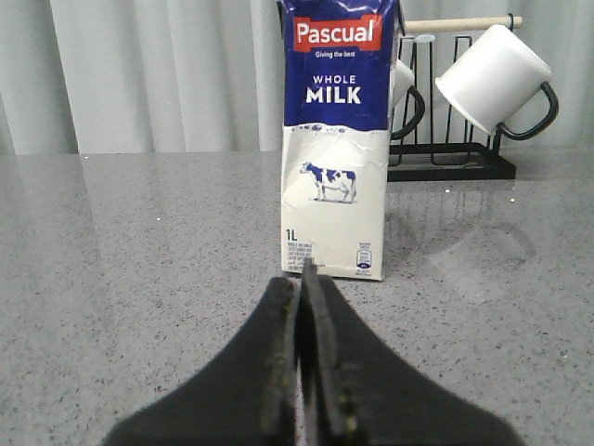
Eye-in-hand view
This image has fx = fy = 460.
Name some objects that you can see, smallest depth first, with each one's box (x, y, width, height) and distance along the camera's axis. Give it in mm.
1. blue white milk carton: [279, 0, 123, 280], 283 mm
2. white mug: [435, 25, 124, 114], 473 mm
3. white mug: [389, 59, 36, 80], 484 mm
4. black metal dish rack: [387, 34, 129, 148], 589 mm

